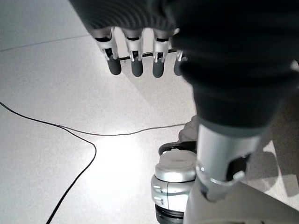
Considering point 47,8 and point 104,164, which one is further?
point 47,8

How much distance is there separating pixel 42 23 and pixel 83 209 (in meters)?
0.930

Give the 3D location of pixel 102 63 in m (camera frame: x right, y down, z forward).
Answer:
(-0.221, -0.227, 0.695)

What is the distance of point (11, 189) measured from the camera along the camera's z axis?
582mm

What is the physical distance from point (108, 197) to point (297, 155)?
2.367 ft

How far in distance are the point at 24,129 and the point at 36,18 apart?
592 mm

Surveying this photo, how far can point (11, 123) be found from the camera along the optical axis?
0.659 metres

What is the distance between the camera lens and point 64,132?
0.622 m

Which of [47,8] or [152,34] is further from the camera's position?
[47,8]

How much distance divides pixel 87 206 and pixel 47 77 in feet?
1.994

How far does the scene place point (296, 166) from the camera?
0.512 m

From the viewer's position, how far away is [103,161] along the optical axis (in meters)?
0.577

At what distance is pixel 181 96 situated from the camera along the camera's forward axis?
0.617 meters

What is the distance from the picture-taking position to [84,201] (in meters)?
0.546

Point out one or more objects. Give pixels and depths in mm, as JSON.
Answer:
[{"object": "floor", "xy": [55, 93], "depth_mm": 676}]

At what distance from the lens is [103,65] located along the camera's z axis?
691 millimetres

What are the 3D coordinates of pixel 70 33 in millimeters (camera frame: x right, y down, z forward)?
(-395, -389, 755)
